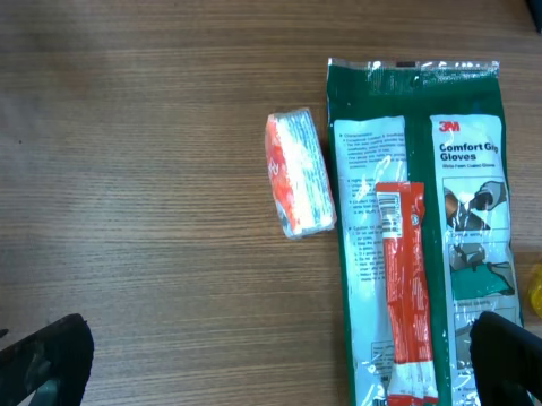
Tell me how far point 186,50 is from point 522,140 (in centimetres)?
26.7

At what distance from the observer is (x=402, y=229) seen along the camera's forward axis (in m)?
0.24

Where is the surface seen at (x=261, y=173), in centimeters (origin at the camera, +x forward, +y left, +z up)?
(26.3, 0.6, 2.1)

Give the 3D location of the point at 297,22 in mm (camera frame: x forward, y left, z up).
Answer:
(276, -20, 137)

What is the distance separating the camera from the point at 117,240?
251 mm

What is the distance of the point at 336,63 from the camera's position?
10.53 inches

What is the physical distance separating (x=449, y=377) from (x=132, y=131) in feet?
0.90

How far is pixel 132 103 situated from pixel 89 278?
12.3 cm

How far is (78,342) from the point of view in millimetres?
87

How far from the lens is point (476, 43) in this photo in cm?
28.6

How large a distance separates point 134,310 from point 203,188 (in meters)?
0.09

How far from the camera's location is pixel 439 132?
25.9 centimetres

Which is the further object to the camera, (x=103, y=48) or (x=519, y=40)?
(x=519, y=40)

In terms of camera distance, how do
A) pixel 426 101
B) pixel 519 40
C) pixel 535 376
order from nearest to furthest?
pixel 535 376 < pixel 426 101 < pixel 519 40

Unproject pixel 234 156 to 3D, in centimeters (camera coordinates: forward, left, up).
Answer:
(26.2, 2.5, 3.3)

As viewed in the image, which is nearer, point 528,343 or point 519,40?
point 528,343

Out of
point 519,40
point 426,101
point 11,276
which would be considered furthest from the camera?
point 519,40

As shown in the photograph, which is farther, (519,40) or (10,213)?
(519,40)

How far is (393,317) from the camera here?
23.9 centimetres

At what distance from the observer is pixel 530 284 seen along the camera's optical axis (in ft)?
0.89

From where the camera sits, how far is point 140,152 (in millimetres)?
258

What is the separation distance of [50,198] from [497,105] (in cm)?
32.9

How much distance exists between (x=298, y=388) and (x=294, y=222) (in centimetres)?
12.4
